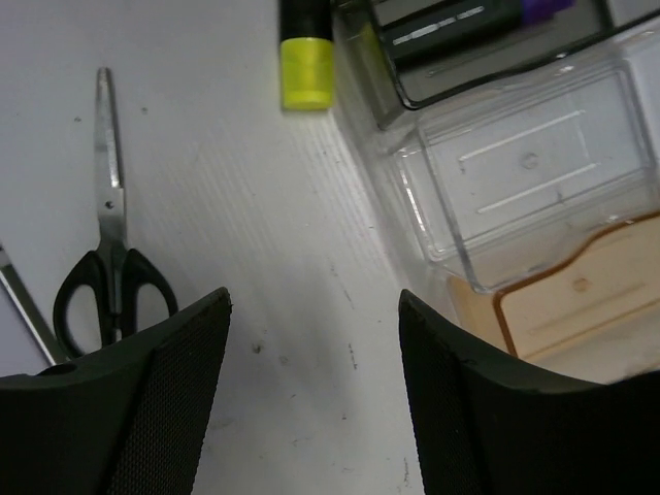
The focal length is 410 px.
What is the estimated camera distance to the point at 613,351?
0.25 metres

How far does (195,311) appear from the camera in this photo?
118mm

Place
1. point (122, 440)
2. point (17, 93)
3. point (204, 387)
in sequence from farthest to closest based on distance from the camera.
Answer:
point (17, 93) → point (204, 387) → point (122, 440)

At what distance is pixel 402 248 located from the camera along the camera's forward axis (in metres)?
0.23

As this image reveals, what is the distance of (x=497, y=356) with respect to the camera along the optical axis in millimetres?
88

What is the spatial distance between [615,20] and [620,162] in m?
0.08

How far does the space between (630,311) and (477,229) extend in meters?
0.11

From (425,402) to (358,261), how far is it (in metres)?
0.13

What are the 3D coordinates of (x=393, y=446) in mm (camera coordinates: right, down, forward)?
(38, 116, 243)

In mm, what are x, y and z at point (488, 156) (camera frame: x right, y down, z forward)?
(91, -56, 231)

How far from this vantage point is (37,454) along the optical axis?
2.21 inches

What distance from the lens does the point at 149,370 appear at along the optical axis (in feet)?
0.27

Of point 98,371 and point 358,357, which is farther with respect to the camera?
point 358,357

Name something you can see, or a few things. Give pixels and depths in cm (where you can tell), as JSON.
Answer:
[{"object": "clear bin", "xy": [526, 175]}, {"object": "tan-orange bin", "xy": [578, 299], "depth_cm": 24.4}, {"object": "scissors", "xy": [108, 290], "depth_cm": 21.6}]

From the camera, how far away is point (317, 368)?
0.23m

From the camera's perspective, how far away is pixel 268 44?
216 millimetres

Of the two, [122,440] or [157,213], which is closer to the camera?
[122,440]

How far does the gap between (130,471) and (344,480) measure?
197 millimetres
